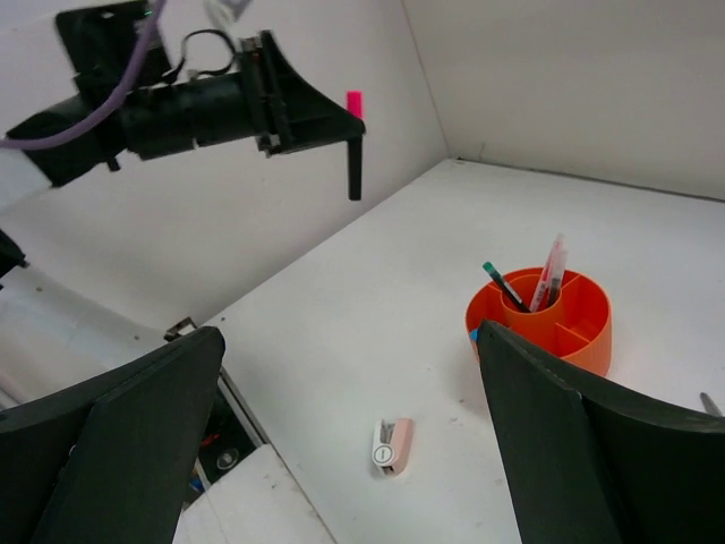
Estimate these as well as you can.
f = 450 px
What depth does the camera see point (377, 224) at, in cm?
95.1 centimetres
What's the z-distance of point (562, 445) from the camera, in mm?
86 millimetres
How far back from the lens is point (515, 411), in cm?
11.2 centimetres
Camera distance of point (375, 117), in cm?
100.2 centimetres
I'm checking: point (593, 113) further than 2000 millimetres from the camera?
no
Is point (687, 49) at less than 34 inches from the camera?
yes
